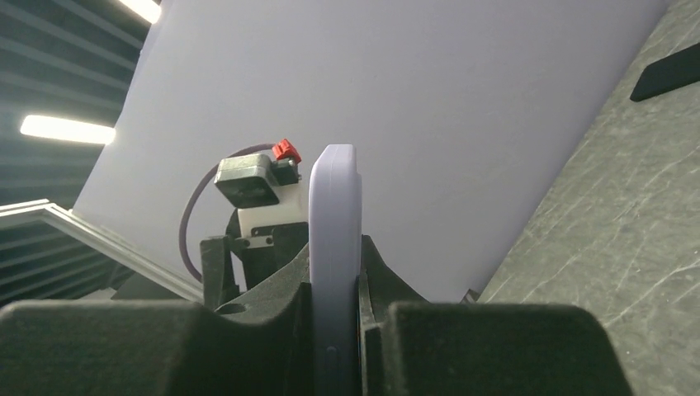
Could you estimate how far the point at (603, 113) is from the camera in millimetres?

~671 millimetres

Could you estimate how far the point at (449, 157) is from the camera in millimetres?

~749 millimetres

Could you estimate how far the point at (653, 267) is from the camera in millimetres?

~404 millimetres

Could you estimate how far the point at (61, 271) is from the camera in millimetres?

~2933 millimetres

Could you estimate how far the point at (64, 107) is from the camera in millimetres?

~2120 millimetres

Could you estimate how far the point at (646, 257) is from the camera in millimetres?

~418 millimetres

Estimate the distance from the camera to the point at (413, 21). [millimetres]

~719 millimetres

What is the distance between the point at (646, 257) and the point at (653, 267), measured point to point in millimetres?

~18 millimetres

